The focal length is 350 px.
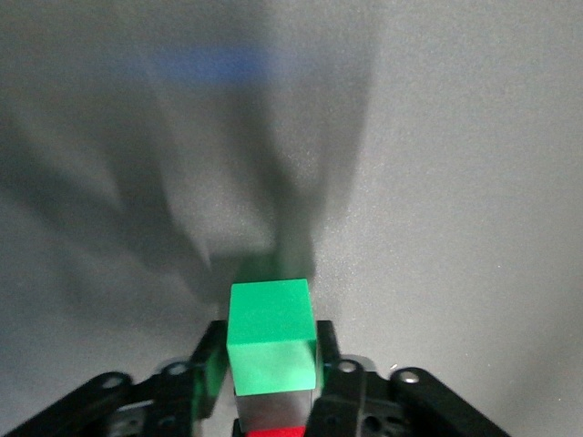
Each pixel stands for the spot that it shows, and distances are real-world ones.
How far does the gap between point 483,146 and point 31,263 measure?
187 mm

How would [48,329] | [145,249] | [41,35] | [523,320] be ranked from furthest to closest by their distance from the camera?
1. [523,320]
2. [48,329]
3. [145,249]
4. [41,35]

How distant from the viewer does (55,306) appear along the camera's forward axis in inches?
6.29

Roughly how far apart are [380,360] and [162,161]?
0.165 metres

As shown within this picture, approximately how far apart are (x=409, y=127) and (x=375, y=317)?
103 mm

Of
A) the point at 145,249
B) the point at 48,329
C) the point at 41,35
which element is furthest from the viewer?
the point at 48,329

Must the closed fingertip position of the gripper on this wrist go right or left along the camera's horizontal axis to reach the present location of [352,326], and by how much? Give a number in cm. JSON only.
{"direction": "right", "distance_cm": 4.1}

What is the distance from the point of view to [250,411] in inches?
6.02

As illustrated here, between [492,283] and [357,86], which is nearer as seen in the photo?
[357,86]

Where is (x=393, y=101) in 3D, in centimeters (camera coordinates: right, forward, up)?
(3.4, 12.1, 4.2)

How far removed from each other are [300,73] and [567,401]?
1.029ft

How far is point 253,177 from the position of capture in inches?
5.22

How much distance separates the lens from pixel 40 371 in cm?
18.5

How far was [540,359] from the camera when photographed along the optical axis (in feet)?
0.744

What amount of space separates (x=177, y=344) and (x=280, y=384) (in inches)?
2.73

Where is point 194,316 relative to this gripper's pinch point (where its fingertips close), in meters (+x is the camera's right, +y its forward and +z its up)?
(-0.038, 0.008, 0.016)

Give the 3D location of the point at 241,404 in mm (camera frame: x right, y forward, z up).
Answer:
(-22, 150, -78)

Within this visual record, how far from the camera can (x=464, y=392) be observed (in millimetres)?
241

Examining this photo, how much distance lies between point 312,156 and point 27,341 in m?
0.165

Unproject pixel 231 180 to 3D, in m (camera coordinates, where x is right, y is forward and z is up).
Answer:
(-0.023, 0.132, 0.016)

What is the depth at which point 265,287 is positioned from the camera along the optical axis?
6.12 inches

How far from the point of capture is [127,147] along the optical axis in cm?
12.1

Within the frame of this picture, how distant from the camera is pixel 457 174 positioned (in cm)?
14.0

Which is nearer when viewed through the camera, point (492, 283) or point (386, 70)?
point (386, 70)

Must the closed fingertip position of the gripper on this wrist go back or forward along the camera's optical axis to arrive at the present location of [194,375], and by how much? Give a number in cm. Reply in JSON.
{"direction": "back", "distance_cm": 4.9}

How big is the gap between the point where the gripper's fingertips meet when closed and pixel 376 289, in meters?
0.059

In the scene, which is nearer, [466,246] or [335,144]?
[335,144]
